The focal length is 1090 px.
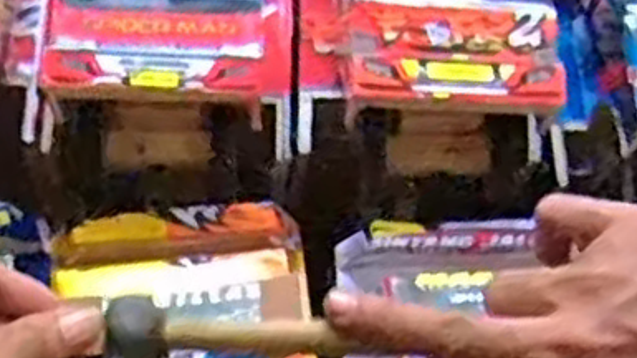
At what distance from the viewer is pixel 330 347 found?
0.414 meters

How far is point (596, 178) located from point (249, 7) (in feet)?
0.741

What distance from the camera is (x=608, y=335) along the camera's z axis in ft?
1.243

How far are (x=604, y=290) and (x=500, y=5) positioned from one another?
18.8 centimetres

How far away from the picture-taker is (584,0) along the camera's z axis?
585 mm

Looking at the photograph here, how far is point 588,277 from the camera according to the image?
0.390 meters

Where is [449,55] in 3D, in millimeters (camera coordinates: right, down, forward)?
(61, -57, 511)

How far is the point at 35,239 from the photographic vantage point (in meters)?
0.537

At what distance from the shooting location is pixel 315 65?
602 millimetres

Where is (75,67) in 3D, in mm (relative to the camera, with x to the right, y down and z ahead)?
(-110, -50, 488)

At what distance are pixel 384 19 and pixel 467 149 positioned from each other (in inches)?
3.02

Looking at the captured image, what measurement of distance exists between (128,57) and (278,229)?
11.1 cm

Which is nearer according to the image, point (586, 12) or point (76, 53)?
point (76, 53)

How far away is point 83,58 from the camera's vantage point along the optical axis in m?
0.491

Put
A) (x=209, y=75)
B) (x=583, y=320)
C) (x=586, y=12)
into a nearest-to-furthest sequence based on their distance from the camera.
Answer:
(x=583, y=320) < (x=209, y=75) < (x=586, y=12)

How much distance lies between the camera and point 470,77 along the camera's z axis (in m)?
0.505

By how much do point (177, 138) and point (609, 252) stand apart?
0.222 m

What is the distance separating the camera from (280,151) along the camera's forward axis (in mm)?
586

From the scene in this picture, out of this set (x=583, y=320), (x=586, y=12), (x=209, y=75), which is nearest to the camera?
(x=583, y=320)

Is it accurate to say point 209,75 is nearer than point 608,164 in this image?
Yes

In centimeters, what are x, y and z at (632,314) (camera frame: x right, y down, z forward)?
(10.8, 4.6, 38.0)

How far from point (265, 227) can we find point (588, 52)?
0.644 feet

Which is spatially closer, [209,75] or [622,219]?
[622,219]
